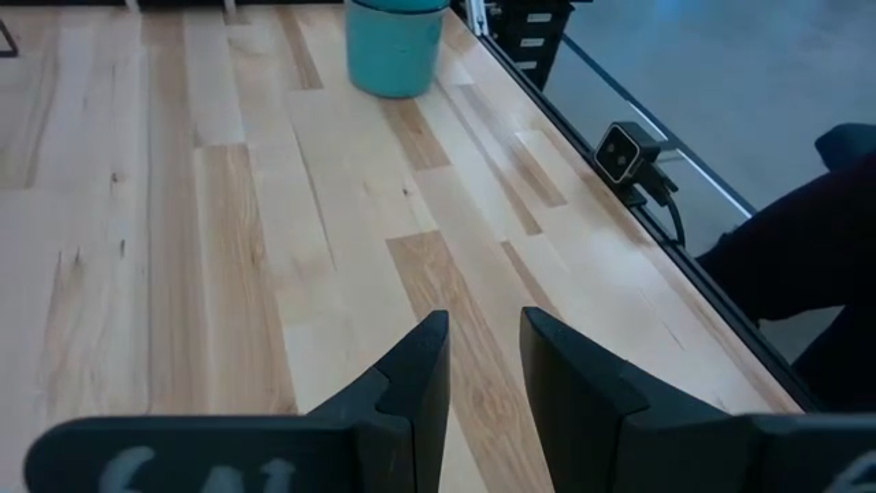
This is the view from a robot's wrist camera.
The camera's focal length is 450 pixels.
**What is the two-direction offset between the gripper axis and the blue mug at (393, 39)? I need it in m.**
0.059 left; 0.103 up

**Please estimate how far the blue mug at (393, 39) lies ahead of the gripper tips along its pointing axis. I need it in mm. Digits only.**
376

